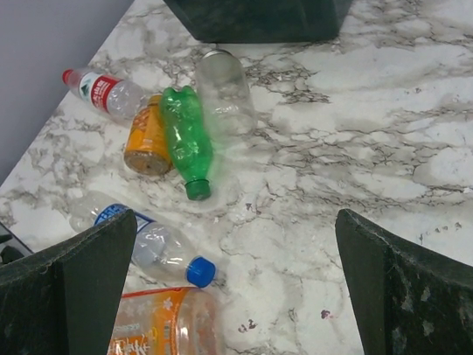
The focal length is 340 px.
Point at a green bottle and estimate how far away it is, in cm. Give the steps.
Position in the image: (189, 145)
Edges: (175, 90), (202, 199)
Size in pixels = √((202 − 175)² + (199 − 90)²) = 112 px
True size ≈ 15.6 cm
Depth = focal length × true size ÷ size in pixels = 340 × 15.6 ÷ 112 = 47.4 cm
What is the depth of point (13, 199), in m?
0.627
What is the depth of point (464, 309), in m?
0.060
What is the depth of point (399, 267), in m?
0.086
